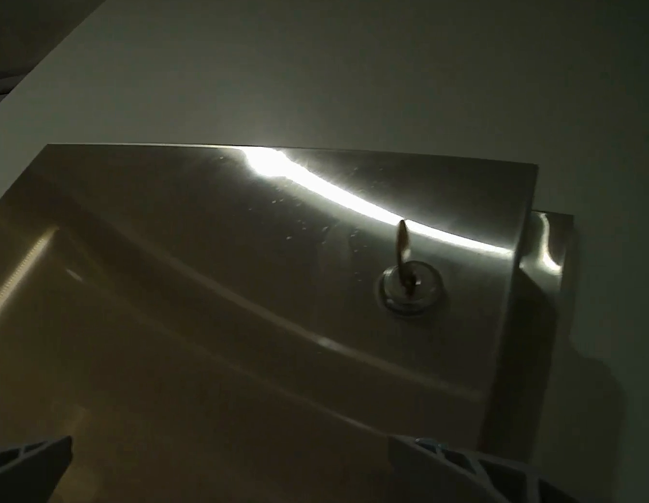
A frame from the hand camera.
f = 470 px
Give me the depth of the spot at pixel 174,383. 16.4 centimeters
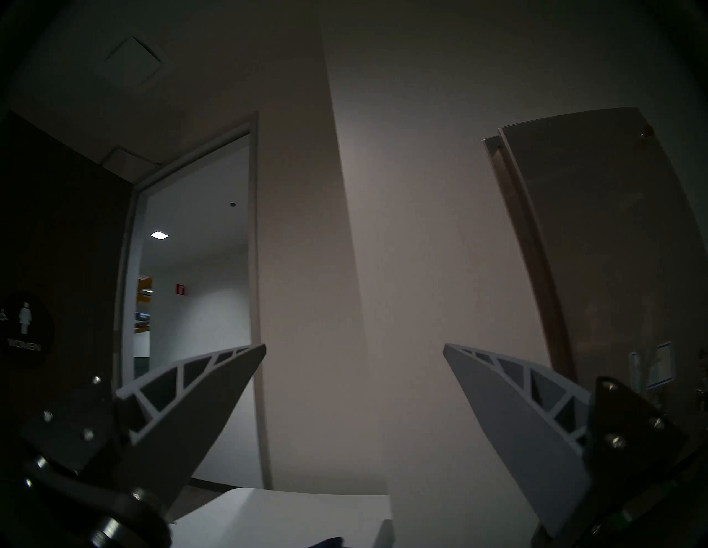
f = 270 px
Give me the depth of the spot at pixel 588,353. 31.3 centimeters
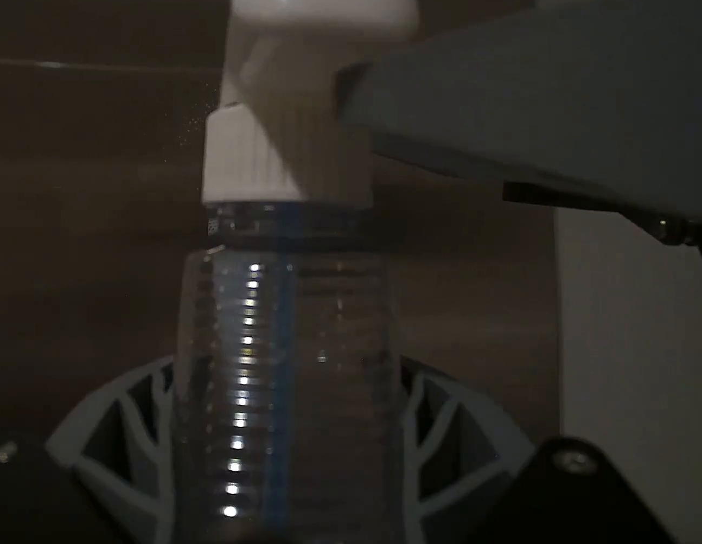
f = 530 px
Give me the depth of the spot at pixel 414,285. 28.7 centimeters
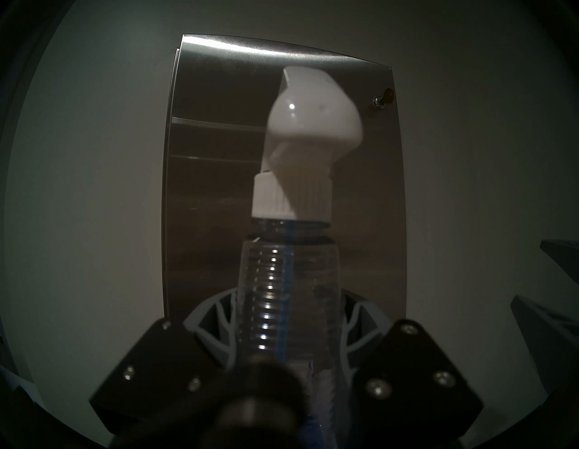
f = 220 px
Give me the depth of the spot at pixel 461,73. 41.7 centimeters
